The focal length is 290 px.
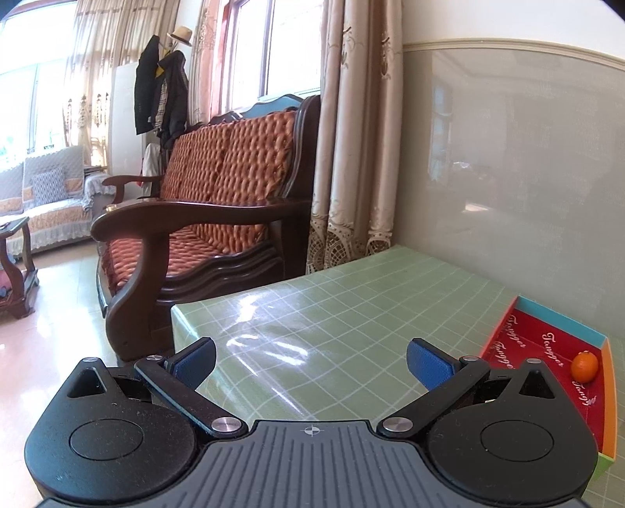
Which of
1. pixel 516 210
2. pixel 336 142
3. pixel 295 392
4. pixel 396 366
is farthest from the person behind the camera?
pixel 336 142

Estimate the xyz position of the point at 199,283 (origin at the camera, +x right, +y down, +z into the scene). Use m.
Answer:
(-0.286, 0.034, 0.705)

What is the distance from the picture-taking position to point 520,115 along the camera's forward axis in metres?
0.430

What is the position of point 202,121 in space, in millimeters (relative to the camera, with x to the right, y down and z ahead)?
(-693, -947, 1595)

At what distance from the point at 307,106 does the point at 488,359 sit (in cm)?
76.1

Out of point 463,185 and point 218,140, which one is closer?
point 463,185

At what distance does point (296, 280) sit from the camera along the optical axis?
469 millimetres

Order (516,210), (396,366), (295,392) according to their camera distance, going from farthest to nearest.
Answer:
(516,210), (396,366), (295,392)

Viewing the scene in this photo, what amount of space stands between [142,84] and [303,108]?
1.824 metres

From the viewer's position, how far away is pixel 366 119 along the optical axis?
62.6 centimetres

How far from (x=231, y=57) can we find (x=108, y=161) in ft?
5.921

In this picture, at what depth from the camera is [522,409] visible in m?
0.055

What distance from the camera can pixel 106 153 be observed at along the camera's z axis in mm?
2447

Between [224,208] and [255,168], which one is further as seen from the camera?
[255,168]

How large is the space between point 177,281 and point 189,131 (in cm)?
151.6

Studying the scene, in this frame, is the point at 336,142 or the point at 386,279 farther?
the point at 336,142

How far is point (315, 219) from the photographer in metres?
0.730

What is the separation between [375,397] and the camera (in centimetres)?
25.3

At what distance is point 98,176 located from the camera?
6.081 ft

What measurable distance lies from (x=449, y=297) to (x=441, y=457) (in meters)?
0.460

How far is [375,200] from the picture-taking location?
69.6 cm

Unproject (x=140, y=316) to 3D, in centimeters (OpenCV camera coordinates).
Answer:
(-40.2, 10.9, 59.7)

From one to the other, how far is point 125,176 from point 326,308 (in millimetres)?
2006
